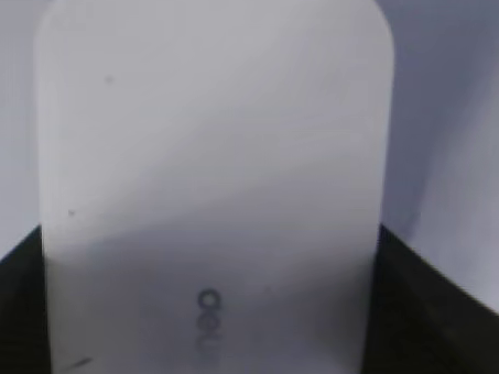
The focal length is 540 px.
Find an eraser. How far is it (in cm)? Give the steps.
Position in the image: (209, 172)
Opposite edges: (40, 195), (381, 195)
Span in pixels = 381 - 40 = 341 px
Physical span ≈ 6.0 cm
Depth = focal length × physical span / span in pixels = 540 × 6.0 / 341 = 9.5 cm
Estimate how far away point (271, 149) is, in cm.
9.3
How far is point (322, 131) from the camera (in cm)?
9.2
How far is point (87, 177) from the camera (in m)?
0.09
